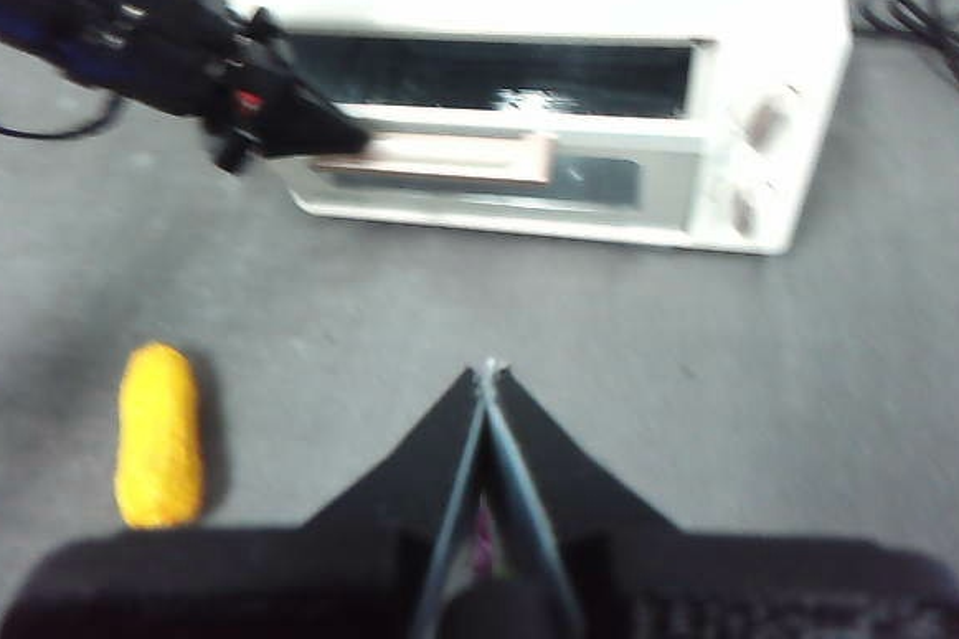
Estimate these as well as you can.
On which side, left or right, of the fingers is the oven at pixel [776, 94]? Right
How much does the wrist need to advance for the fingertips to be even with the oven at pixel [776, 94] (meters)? 0.30 meters
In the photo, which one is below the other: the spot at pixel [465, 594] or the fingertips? The spot at pixel [465, 594]
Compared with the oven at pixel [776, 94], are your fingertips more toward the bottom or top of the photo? Bottom
